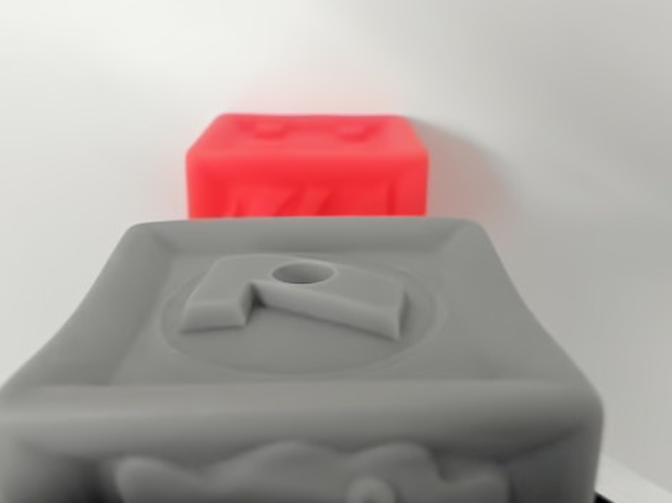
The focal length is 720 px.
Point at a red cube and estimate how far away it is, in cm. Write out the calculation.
Position in the image: (254, 165)
Endpoints: (186, 166), (427, 166)
Size in the image = 427 − 186 = 241 px
Physical size ≈ 5.4 cm
Depth = focal length × physical size / size in the image = 720 × 5.4 / 241 = 16.1 cm
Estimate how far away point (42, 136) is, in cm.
21.4
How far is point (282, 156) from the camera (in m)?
0.16
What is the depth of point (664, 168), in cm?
21.4
